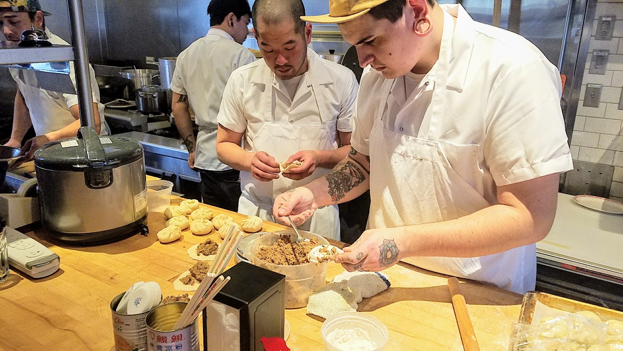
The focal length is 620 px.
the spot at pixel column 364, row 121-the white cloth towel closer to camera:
the white cloth towel
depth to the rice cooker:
2.21 m
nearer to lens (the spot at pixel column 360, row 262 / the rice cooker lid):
the spot at pixel column 360, row 262
